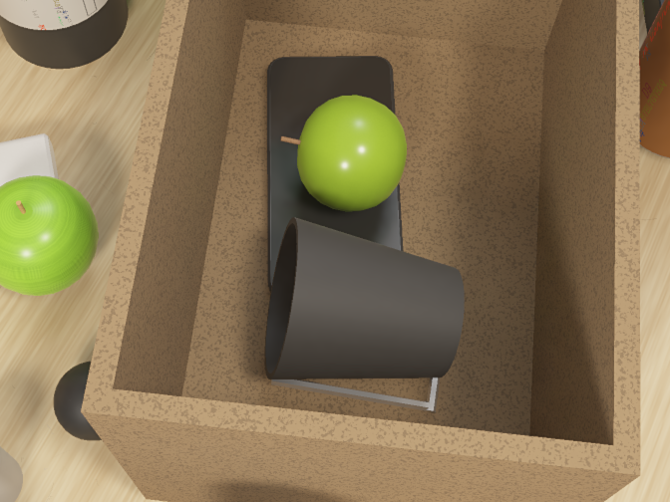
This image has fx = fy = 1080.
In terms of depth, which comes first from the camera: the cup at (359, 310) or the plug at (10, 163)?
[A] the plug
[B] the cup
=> B
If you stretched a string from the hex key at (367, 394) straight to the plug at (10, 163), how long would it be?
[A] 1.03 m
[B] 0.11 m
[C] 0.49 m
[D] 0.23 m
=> D
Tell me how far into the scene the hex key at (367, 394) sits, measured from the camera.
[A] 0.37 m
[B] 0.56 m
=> B
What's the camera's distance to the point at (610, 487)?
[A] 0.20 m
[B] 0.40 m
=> B
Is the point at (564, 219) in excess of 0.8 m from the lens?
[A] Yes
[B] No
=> B
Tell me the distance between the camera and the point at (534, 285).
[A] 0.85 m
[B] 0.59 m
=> B
